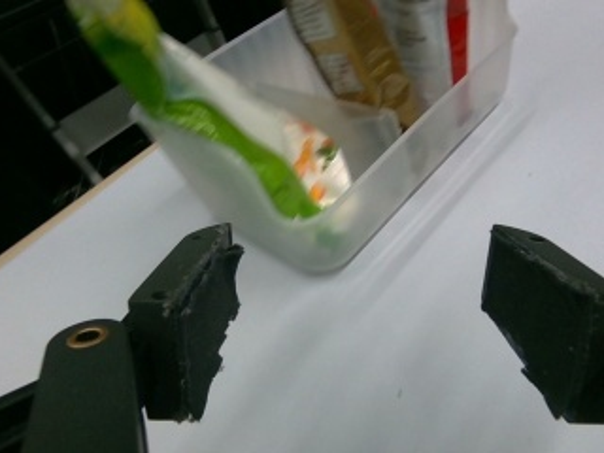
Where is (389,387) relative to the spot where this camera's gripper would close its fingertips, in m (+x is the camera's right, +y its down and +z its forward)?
(0.024, 0.065, 0.070)

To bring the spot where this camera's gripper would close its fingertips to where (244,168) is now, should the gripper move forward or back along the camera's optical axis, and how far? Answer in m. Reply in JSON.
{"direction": "forward", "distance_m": 0.074}

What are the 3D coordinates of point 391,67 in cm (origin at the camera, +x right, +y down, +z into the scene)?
(4.7, -8.3, 21.0)

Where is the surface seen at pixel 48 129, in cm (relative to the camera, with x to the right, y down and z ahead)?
(-84.6, -32.5, 140.9)

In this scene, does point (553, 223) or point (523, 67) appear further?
point (523, 67)

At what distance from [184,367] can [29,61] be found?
69.10 inches

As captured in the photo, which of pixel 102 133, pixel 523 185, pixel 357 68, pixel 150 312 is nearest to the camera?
pixel 150 312

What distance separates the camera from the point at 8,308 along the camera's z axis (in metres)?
0.307

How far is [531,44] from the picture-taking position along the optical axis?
1.145 ft

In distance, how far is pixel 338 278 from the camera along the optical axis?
233 millimetres

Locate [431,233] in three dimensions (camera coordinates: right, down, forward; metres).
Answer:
(0.076, 0.004, 0.236)

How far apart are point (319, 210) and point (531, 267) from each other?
13.6cm

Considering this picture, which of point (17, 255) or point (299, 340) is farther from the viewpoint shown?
point (17, 255)

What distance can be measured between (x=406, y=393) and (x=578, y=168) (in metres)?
0.172

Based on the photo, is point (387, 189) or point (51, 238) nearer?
point (387, 189)

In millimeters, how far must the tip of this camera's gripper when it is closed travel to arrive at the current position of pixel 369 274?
120

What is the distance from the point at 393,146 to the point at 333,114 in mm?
53

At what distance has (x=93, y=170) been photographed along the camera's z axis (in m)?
1.547

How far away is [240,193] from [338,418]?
116mm

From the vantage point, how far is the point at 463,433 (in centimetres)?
16.1

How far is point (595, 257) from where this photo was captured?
195 millimetres

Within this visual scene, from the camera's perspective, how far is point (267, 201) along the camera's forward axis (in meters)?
0.193

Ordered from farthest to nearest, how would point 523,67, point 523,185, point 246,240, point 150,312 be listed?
point 523,67
point 246,240
point 523,185
point 150,312

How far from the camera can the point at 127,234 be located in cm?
32.5

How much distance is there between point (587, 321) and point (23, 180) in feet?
4.733

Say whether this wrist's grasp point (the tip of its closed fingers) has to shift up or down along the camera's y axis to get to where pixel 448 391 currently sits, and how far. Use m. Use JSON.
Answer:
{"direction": "down", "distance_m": 0.064}

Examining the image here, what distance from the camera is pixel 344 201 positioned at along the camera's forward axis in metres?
0.201
